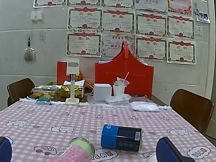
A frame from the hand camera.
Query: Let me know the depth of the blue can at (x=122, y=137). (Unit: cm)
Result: roughly 45.9 cm
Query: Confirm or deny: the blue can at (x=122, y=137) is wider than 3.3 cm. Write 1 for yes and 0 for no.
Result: 1
